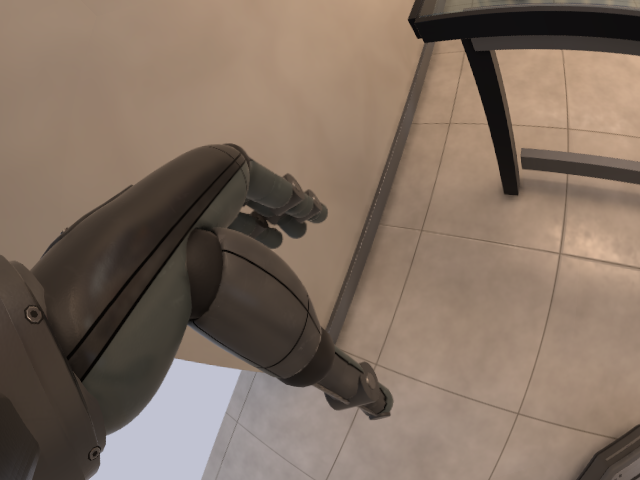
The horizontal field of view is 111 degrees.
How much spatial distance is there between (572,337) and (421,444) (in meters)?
0.615

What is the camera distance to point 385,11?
49.37 inches

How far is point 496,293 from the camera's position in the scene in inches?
39.96

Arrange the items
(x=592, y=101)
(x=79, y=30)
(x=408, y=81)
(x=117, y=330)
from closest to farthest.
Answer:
(x=117, y=330) < (x=79, y=30) < (x=592, y=101) < (x=408, y=81)

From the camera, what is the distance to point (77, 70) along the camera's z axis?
0.482 meters

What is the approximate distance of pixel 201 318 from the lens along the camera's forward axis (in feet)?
0.282

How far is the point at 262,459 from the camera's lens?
1245mm

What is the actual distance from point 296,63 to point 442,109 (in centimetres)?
84.4

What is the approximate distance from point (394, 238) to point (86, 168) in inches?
44.03

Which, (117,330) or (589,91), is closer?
(117,330)

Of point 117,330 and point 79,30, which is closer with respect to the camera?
point 117,330

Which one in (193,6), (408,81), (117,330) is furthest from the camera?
(408,81)

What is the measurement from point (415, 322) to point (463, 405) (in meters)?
0.352

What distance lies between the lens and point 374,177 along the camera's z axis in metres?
1.356

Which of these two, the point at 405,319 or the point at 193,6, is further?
the point at 405,319

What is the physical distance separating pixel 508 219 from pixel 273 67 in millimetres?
958

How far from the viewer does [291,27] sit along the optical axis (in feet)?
2.899

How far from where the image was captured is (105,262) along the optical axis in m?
0.060

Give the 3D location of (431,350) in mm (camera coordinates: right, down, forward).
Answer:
(391, 387, 1070)

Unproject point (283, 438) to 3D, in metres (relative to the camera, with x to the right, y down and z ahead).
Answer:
(-0.157, 0.852, 1.239)

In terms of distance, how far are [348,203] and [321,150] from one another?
0.250m

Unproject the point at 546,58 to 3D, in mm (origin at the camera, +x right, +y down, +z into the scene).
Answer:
(1116, -895, 1188)

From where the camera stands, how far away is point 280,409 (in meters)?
1.307
